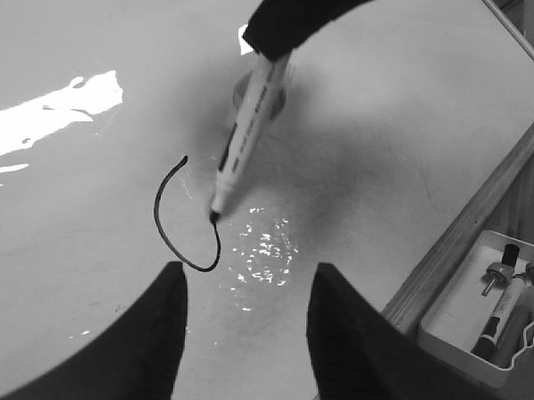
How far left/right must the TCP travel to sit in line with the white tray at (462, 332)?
From here, 8.9in right.
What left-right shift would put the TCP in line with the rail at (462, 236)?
My estimate is 6.6in right.
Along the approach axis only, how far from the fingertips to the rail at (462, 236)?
8.0in or so.
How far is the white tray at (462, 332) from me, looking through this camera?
It's 18.0in away.
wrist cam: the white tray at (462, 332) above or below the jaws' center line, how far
9.8in down.
